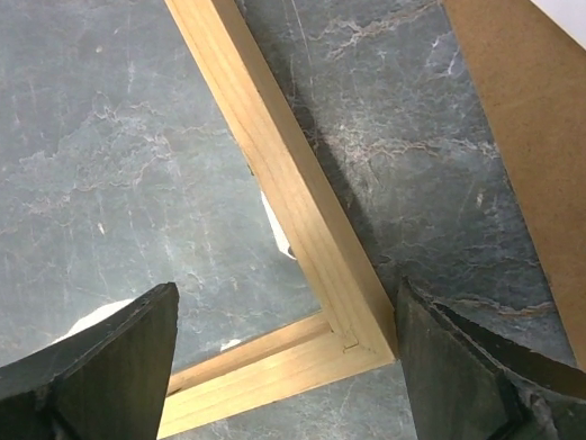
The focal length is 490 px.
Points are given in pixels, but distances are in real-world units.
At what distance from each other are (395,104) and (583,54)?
0.158ft

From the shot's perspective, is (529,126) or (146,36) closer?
(529,126)

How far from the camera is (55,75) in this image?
212 mm

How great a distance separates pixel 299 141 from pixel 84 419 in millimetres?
104

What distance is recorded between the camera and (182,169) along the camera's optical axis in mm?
187

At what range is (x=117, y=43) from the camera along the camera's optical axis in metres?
0.192

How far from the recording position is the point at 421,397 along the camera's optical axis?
11.8 centimetres

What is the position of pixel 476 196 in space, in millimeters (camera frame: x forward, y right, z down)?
(138, 52, -7)

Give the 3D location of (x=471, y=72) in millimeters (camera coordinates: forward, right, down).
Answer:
(132, 48, -39)

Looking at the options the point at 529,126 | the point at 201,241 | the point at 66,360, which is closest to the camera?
the point at 66,360

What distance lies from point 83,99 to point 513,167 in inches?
6.68

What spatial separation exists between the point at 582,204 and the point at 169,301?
0.368 ft

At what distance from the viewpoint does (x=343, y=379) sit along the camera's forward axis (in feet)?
0.552

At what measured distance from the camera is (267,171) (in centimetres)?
15.7

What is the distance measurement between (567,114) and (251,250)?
0.352 feet

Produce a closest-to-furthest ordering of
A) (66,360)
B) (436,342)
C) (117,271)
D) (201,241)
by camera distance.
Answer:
(66,360) → (436,342) → (201,241) → (117,271)

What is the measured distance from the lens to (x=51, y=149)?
222 millimetres

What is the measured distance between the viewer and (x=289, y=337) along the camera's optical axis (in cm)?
17.3

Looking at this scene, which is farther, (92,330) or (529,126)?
(529,126)

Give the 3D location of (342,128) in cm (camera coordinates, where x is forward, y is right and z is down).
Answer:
(15.3, 1.5, -2.8)

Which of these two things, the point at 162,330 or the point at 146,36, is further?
the point at 146,36

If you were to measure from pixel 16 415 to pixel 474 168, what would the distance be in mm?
121

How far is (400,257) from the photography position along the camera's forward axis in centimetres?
15.1
